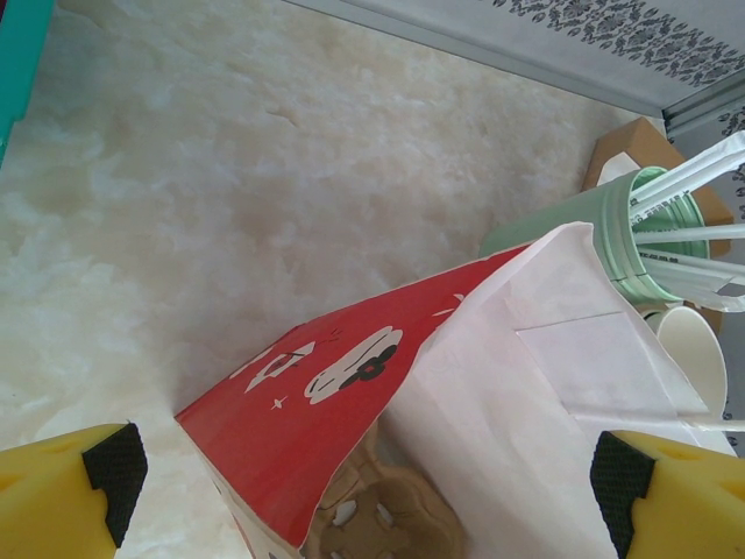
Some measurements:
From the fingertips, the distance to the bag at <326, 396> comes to 5.4 cm.
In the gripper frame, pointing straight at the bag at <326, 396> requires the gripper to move down.
